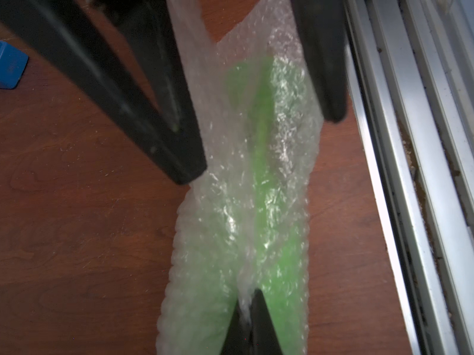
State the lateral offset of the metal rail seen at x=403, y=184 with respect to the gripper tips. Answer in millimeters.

right 130

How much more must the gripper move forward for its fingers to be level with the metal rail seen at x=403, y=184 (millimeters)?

90

